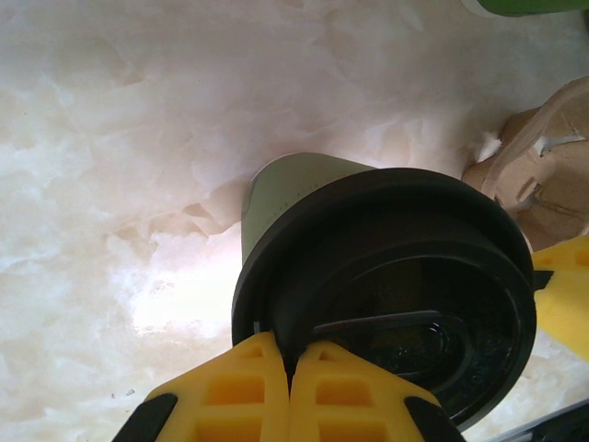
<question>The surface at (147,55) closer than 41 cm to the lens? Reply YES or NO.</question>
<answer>YES</answer>
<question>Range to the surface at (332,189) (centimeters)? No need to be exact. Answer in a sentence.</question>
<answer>The distance from the camera to the surface at (332,189) is 9 cm.</answer>
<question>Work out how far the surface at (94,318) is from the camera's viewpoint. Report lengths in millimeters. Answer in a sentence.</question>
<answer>Relative to the camera, the surface at (94,318) sits at a depth of 197 mm.</answer>
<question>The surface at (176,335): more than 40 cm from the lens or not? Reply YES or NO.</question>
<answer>NO</answer>
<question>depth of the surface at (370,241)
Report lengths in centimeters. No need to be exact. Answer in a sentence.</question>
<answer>In this image, the depth of the surface at (370,241) is roughly 8 cm.</answer>
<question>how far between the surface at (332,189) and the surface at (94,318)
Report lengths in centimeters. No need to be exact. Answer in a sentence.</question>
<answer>The surface at (94,318) lies at a distance from the surface at (332,189) of about 17 cm.</answer>
